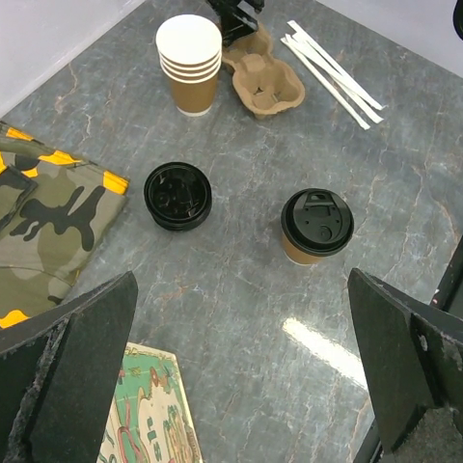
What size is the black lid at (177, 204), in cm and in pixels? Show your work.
Actual size ≈ 9.4 cm
Opposite edges: (177, 162), (177, 230)
Apparent size = 230 - 162 = 68 px
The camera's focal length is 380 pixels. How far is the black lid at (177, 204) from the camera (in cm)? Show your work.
Distance from the camera = focal length * actual size / apparent size = 380 * 9.4 / 68 = 52.5 cm
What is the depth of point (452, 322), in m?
0.093
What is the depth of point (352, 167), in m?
0.611
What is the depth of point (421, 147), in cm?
63.7
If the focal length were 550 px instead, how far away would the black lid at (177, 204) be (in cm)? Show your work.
Distance from the camera = focal length * actual size / apparent size = 550 * 9.4 / 68 = 76.0 cm
